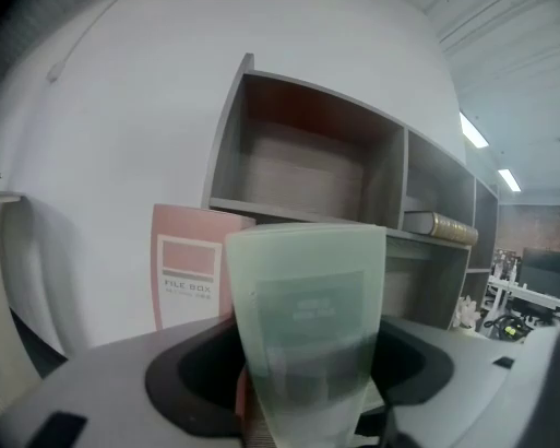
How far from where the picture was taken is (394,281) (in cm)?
38.9

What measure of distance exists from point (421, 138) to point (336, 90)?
10.48 inches

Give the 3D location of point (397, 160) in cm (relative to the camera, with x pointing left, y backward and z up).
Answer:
(-22.0, -25.7, 12.8)

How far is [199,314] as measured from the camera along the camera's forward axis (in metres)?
0.09

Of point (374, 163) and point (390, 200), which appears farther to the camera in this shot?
point (374, 163)

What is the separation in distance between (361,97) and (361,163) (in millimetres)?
217

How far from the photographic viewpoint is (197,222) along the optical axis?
0.09m

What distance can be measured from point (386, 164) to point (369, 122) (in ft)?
0.30

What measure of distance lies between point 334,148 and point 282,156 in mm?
129

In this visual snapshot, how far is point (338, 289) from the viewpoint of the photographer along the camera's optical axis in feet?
0.23

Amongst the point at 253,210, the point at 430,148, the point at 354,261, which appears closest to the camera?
the point at 354,261

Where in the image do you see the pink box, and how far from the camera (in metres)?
(187, 270), 0.093 metres

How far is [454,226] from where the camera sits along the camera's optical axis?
0.740ft

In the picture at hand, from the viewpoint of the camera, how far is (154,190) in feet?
1.11

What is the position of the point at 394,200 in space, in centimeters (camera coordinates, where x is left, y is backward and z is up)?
(-21.0, -26.0, 4.7)

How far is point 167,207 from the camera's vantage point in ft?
0.30

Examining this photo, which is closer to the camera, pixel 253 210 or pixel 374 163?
pixel 253 210

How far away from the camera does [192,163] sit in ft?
1.14
